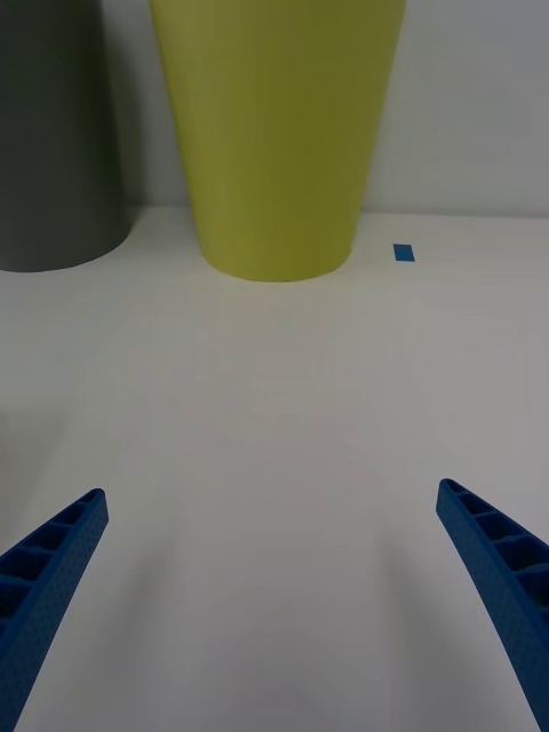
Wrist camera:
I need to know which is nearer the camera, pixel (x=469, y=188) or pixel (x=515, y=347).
Pixel (x=515, y=347)
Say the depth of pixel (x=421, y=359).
Around 13.1 in
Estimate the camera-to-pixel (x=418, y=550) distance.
Around 8.7 in
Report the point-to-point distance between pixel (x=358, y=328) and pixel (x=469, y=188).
Around 11.3 in
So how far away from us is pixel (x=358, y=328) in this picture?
Around 14.2 in
